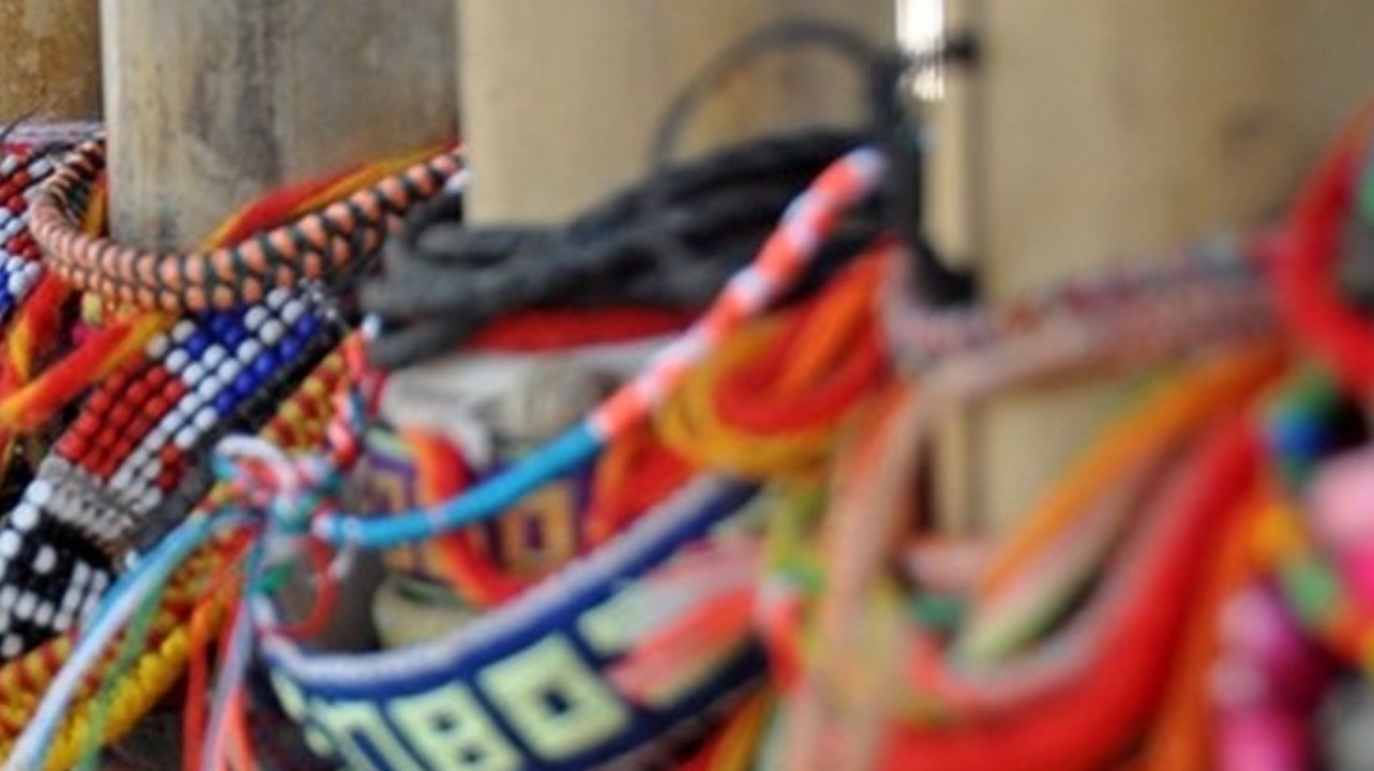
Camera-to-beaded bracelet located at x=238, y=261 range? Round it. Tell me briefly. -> Approximately 1.03m.
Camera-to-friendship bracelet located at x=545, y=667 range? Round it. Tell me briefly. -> Approximately 0.92m.
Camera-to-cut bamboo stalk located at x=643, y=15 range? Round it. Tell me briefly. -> Approximately 0.94m.
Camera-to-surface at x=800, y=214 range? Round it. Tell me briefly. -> Approximately 0.91m.
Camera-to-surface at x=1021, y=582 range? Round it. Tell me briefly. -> Approximately 0.86m.
